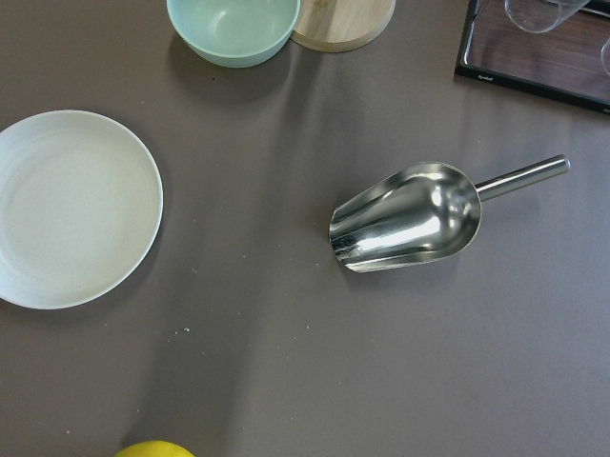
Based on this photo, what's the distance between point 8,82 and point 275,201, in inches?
12.7 inches
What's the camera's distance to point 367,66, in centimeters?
I'd estimate 49.7 centimeters.
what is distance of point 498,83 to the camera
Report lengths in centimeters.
Approximately 49.5 centimeters.
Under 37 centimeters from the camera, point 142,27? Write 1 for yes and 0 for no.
0
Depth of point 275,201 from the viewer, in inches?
Its depth is about 18.2 inches.
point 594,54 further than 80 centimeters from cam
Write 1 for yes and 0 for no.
0
